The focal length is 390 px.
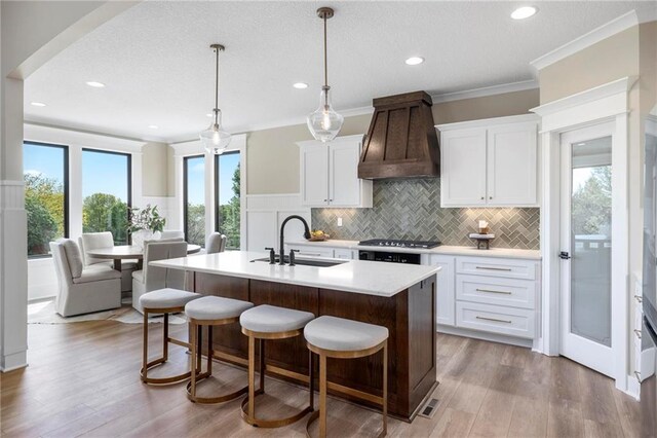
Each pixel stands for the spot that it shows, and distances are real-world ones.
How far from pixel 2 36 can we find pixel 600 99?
4841mm

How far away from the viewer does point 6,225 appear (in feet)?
10.3

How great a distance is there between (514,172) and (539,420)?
2.38 metres

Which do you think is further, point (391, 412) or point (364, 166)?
point (364, 166)

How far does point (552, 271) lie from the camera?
139 inches

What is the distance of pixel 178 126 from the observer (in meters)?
6.36

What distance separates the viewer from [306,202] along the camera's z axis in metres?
5.43

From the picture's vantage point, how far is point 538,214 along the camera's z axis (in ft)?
13.4

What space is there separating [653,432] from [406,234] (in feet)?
11.6

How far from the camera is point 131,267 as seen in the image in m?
5.74

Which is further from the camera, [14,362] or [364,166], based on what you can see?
[364,166]

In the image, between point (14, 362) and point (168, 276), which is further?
point (168, 276)

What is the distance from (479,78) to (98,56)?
3684 millimetres

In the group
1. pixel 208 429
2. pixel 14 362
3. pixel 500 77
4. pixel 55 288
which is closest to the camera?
pixel 208 429

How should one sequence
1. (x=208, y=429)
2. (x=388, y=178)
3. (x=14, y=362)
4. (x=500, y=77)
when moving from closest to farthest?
(x=208, y=429)
(x=14, y=362)
(x=500, y=77)
(x=388, y=178)

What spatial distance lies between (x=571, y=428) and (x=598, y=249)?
158cm

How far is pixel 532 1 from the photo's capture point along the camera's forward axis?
2557 millimetres

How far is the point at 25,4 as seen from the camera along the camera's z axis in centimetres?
295

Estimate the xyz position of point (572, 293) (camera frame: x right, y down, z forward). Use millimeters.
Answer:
(2203, 672, 3484)

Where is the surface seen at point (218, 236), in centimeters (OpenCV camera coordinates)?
(-155, 25, 543)

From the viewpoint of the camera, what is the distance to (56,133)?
5.96 meters

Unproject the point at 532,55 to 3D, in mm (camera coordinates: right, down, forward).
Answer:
(1806, -1451, 3418)

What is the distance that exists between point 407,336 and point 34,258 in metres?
5.92
